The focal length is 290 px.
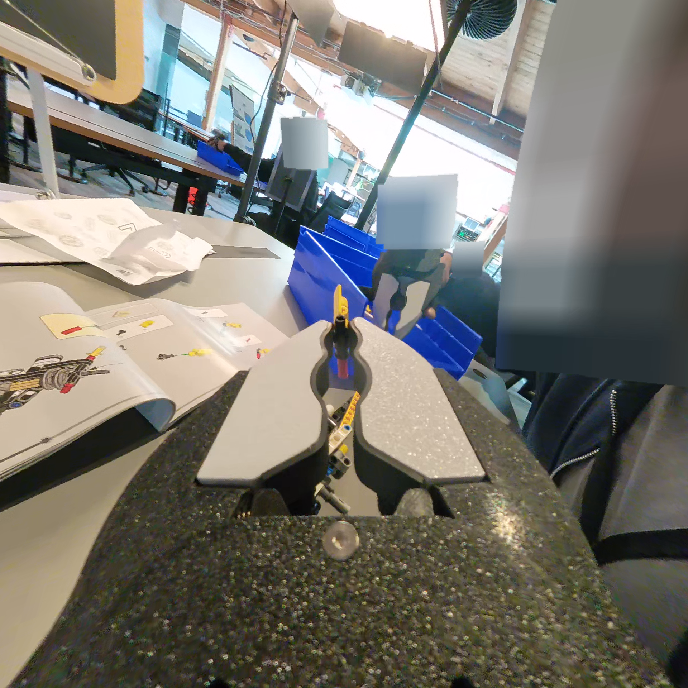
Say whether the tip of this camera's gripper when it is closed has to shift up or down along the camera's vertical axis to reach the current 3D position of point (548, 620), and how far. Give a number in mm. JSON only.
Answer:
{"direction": "down", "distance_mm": 49}

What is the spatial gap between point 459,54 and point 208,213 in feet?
13.422

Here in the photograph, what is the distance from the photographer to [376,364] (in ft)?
0.319

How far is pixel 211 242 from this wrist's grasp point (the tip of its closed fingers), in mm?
491

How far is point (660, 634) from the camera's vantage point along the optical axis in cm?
18.7

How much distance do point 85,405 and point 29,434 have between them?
0.022 m

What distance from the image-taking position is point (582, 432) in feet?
1.000

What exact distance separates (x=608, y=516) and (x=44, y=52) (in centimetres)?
66.6

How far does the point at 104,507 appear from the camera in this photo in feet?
0.477

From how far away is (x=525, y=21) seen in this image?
122.61 inches

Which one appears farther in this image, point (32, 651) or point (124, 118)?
point (124, 118)

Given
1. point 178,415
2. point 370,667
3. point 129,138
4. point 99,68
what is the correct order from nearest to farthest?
point 370,667, point 178,415, point 99,68, point 129,138

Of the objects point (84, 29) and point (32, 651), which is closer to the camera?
point (32, 651)

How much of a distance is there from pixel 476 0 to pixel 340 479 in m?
1.813

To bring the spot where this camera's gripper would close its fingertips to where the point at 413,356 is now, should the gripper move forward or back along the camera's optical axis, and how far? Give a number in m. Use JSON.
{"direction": "back", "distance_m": 0.042}

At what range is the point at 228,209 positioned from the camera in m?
4.493

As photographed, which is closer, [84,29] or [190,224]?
[84,29]

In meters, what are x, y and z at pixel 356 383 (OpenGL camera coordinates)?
(0.005, -0.015, -0.109)

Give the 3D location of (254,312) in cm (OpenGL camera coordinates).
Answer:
(-11.8, 4.1, -37.9)

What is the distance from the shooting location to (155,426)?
0.189 m

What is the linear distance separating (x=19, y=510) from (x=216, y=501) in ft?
0.480

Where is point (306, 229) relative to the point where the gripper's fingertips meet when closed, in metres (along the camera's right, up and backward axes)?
(-0.065, 0.189, -0.358)

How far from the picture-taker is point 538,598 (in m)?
0.043

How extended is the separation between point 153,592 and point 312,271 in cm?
42.0

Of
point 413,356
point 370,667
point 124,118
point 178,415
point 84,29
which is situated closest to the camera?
point 370,667

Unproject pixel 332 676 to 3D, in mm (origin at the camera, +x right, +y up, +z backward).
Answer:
(-1, -42, -37)

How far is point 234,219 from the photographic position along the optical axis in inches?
30.73
